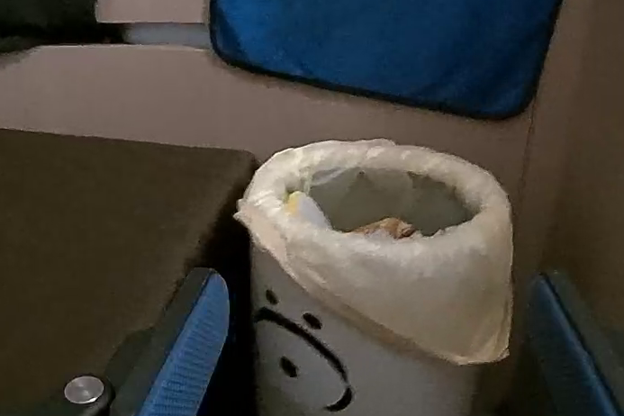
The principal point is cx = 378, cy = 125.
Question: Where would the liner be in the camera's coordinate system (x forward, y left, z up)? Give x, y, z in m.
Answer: 0.385, -0.035, -0.111

